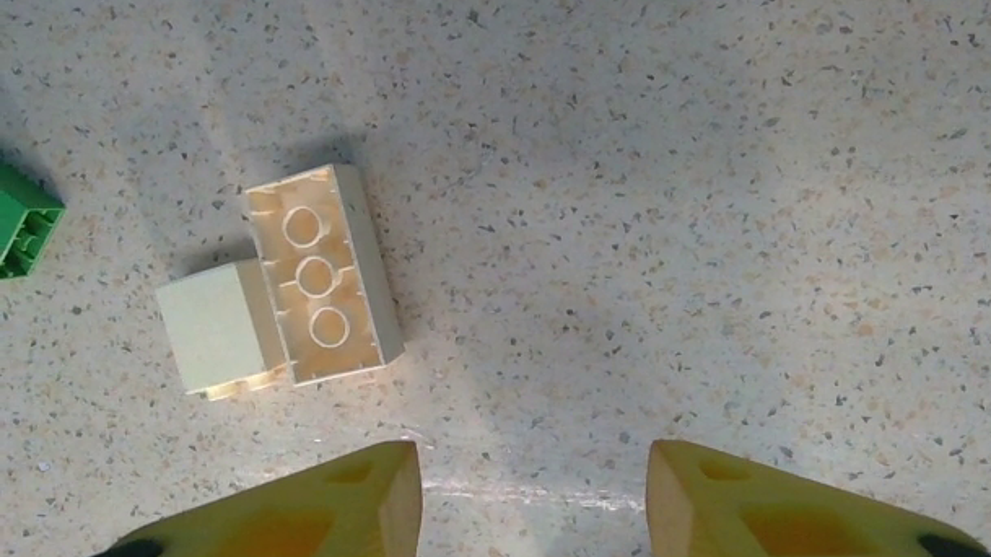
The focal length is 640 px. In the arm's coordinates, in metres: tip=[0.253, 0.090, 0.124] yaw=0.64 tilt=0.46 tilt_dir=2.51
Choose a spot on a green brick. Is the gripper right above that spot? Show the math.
Green brick: at (30, 214)
Where the gripper would land: (582, 334)
Gap right in the image ≈ -0.195 m
Gap up in the image ≈ 0.041 m
Image right, in the arm's axes = (cos(yaw), sin(yaw)) = (cos(0.64), sin(0.64)) = (0.802, 0.597)
Image up, in the arm's axes = (-sin(yaw), cos(yaw)) = (-0.597, 0.802)
Move = gap right × image right + gap up × image up = -0.195 × (0.802, 0.597) + 0.041 × (-0.597, 0.802) = (-0.181, -0.084) m
Target = tip + move = (0.253, 0.090) + (-0.181, -0.084) = (0.072, 0.006) m
Length of the move = √((-0.181)² + (-0.084)²) = 0.200 m
Lined up (within 0.02 m)? 0.200 ≥ 0.02, so no
